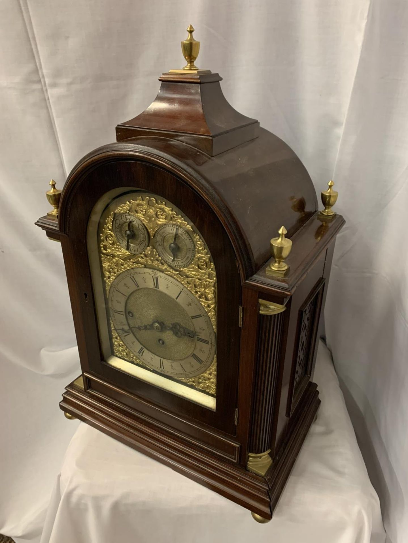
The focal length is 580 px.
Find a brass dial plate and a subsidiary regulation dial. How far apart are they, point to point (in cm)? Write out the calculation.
Brass dial plate: at (151, 260), depth ≈ 74.1 cm
Subsidiary regulation dial: at (174, 245), depth ≈ 70.6 cm
Offset in the image plane ≈ 3.6 cm
Depth offset = 74.1 - 70.6 = 3.5 cm
Total distance = √(offset in the image plane² + depth offset²) = √(3.6² + 3.5²) = 5.0 cm
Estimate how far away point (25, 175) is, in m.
1.049
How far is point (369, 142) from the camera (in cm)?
88.2
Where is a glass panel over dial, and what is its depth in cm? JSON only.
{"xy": [154, 293], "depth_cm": 77.0}
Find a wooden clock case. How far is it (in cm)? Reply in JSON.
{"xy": [248, 327], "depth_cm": 69.5}
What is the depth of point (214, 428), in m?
0.800
